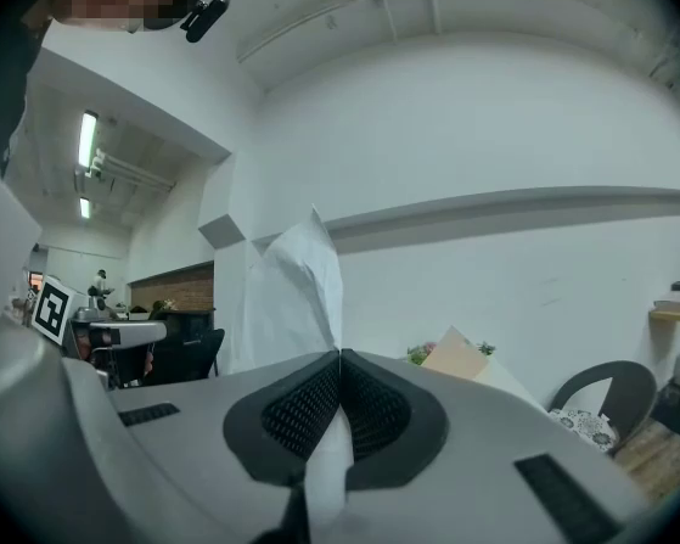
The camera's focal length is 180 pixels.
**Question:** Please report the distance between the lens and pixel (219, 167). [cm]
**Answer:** 111.5 centimeters

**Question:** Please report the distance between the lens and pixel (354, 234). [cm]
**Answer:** 102.4 centimeters

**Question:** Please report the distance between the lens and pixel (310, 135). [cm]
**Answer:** 102.0 centimeters

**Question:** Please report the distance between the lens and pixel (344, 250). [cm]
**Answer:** 104.2 centimeters

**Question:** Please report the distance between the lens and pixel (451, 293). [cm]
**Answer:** 80.3 centimeters

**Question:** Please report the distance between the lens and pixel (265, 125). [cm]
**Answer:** 123.2 centimeters

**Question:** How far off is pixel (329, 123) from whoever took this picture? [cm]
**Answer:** 97.4 centimeters

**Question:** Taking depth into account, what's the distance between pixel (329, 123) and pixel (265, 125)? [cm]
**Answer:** 68.1 centimeters

